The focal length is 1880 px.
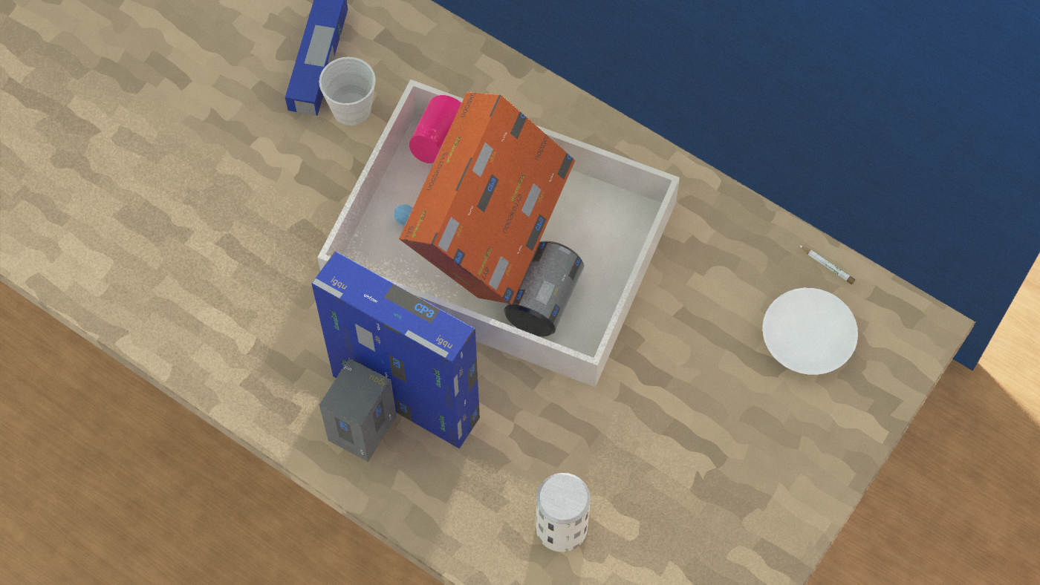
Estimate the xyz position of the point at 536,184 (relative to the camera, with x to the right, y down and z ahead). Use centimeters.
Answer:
(2.2, -14.3, 247.3)

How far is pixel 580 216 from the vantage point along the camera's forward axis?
2.595 m

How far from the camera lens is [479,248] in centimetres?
241.1

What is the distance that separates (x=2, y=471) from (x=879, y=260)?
158.5 cm

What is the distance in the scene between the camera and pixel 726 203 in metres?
2.608

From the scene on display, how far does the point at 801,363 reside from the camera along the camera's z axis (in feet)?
8.194

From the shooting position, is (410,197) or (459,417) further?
(410,197)

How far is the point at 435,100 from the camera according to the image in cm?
258.9

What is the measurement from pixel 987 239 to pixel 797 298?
0.625 meters

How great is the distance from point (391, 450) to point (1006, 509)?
1324 millimetres

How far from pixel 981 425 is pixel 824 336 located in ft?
3.098

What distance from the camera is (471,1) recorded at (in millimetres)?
3440

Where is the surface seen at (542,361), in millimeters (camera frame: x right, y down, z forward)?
(30, 91, 2484)

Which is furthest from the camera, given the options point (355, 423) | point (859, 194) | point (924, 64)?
point (859, 194)

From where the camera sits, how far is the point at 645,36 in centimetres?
316.4

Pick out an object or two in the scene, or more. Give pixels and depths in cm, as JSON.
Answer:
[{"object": "can", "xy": [562, 511], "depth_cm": 228.7}]

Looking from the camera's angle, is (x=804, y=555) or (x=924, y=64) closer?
(x=804, y=555)

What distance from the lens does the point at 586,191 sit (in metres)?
2.612
